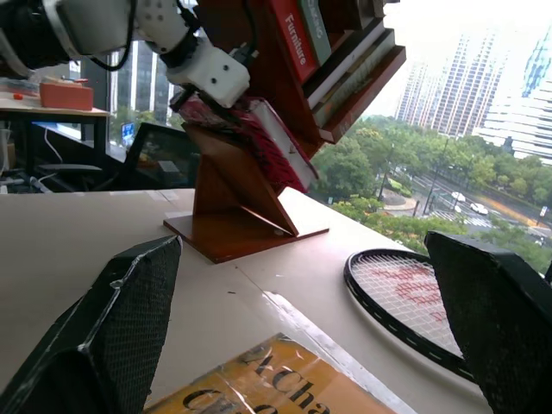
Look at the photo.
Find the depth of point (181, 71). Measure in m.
0.361 m.
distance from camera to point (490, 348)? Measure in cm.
7.1 cm.
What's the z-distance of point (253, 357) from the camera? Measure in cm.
27.6 cm.
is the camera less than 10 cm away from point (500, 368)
Yes.
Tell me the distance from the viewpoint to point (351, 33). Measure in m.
0.495 m.
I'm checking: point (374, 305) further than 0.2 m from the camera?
Yes.
